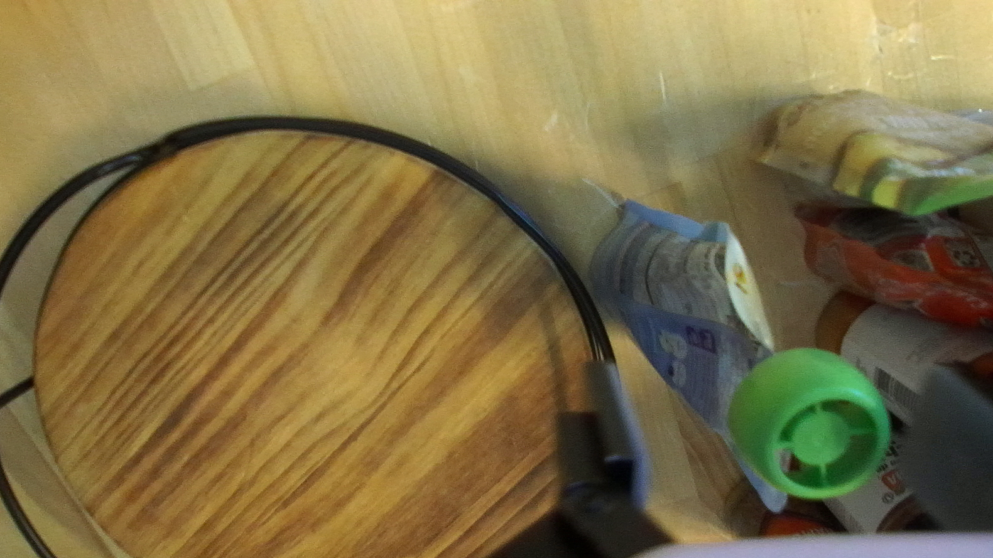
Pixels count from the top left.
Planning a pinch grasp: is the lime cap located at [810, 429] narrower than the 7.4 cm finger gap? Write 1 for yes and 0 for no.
1
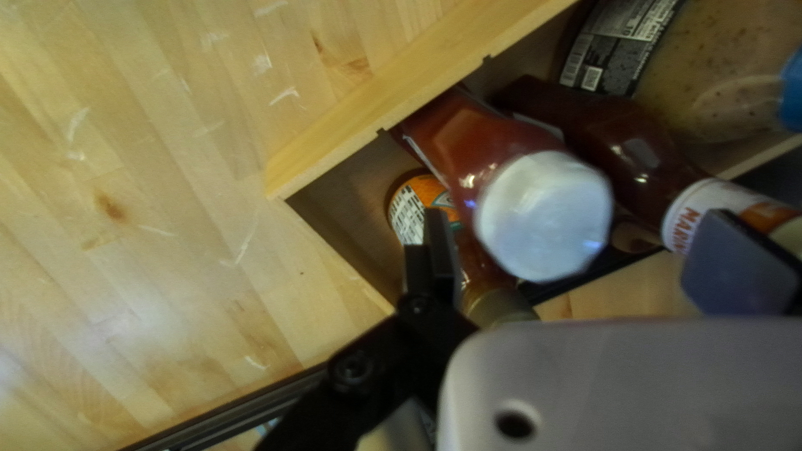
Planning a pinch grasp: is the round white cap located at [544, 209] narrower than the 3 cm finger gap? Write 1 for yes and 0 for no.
0
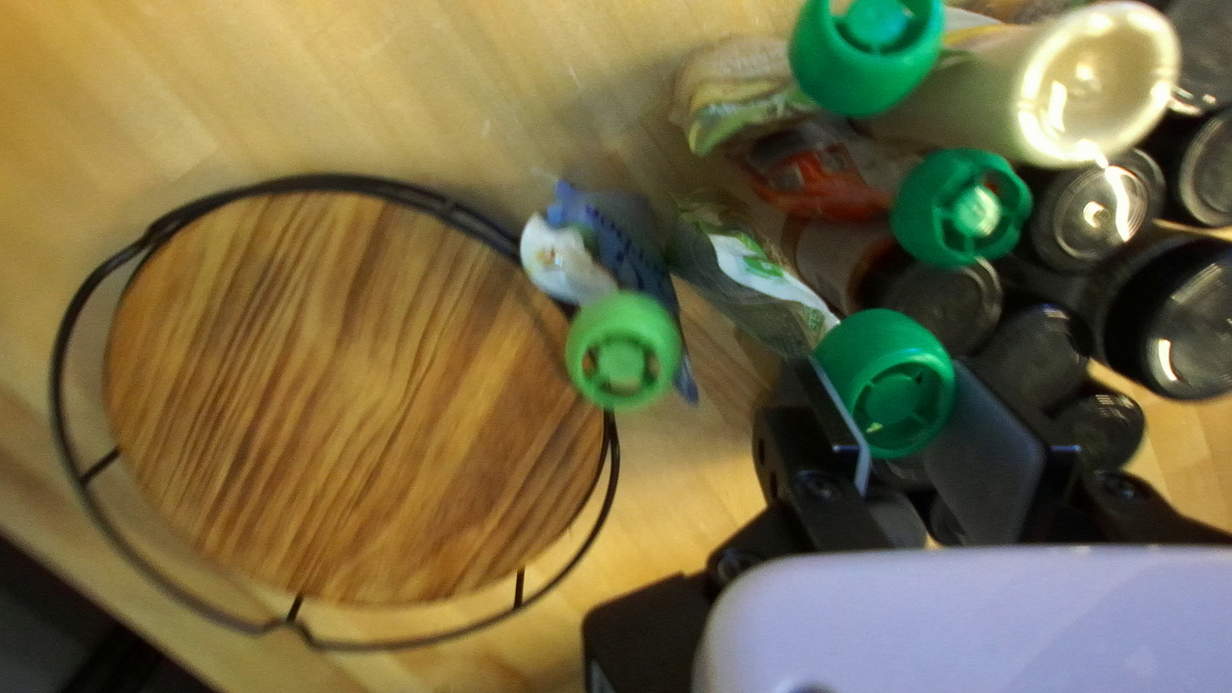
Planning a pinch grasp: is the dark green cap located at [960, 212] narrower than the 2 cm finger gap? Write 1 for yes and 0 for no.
0
